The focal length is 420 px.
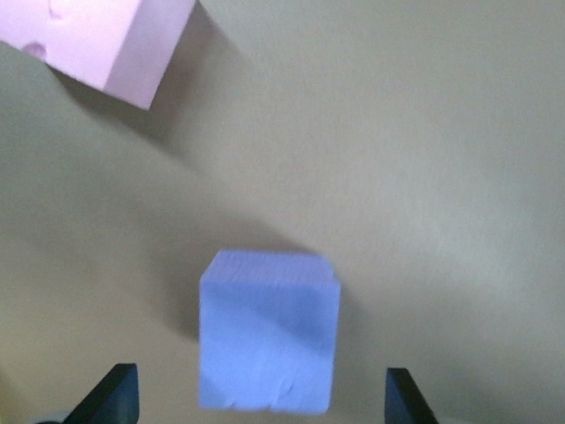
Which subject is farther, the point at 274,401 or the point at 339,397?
the point at 339,397

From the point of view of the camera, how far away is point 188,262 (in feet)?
0.766

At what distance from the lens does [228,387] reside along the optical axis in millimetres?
173

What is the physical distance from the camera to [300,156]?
0.226 m

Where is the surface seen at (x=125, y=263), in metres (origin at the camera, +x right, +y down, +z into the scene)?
(-0.087, 0.029, 0.233)

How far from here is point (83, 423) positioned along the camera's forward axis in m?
0.113

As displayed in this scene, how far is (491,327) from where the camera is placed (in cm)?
23.9

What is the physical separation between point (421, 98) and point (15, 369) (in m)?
0.274

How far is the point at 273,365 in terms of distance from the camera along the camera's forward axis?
0.565ft

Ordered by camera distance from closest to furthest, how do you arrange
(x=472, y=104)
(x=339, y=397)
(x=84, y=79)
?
(x=84, y=79), (x=472, y=104), (x=339, y=397)

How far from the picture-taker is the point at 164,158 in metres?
0.226

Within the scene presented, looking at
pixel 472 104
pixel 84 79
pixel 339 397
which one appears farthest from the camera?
pixel 339 397

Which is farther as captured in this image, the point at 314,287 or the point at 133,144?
the point at 133,144

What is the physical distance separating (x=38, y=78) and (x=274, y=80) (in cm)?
12.2

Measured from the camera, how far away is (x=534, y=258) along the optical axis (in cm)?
23.4

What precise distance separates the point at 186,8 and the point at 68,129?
8.8cm

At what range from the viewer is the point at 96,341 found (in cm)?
23.9

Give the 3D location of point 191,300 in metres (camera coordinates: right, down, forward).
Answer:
(-0.051, 0.050, 0.236)

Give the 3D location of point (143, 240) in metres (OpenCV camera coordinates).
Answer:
(-0.076, 0.016, 0.232)

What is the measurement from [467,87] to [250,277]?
0.500 ft

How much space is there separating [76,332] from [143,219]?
0.078 m

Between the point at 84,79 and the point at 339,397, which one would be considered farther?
the point at 339,397

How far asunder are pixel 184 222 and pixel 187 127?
0.166 ft
